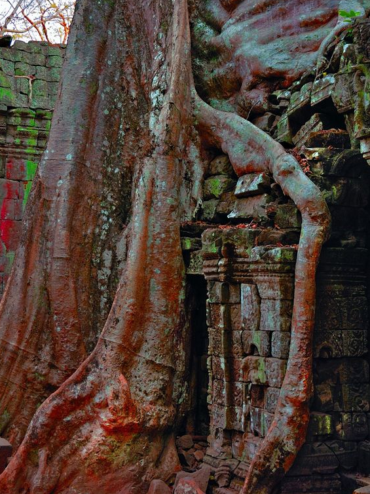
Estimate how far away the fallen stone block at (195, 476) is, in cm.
410.2
